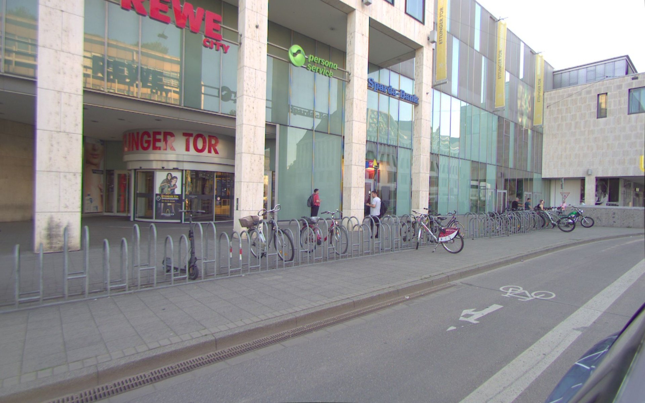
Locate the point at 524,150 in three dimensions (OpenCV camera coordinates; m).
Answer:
(25.17, -5.53, 40.60)

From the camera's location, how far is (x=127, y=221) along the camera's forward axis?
1501cm

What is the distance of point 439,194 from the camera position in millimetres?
24551

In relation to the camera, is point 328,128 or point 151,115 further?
point 328,128

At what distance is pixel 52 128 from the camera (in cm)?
773

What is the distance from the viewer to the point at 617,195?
3653 centimetres

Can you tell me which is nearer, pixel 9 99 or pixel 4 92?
pixel 4 92

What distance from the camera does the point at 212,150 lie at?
51.2 ft

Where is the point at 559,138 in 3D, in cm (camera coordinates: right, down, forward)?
(2743, -652, 3797)

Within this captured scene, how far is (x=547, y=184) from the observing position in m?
41.6

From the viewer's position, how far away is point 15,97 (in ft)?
34.9

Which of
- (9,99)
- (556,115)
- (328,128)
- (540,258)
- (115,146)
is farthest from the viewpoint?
(556,115)

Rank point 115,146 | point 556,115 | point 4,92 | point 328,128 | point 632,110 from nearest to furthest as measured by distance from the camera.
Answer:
1. point 4,92
2. point 328,128
3. point 115,146
4. point 632,110
5. point 556,115

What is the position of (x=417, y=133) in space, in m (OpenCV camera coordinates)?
(5.24, -3.23, 17.54)

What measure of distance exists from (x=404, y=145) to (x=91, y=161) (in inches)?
724

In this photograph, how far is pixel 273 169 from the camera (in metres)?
17.0

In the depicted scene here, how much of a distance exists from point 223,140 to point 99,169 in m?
8.36

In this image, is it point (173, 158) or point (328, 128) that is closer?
point (173, 158)

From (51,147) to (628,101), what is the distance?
151ft

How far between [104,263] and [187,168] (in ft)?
29.2

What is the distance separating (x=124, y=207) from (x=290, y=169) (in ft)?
38.3

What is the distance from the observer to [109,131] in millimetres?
16253

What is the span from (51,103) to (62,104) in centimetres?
19
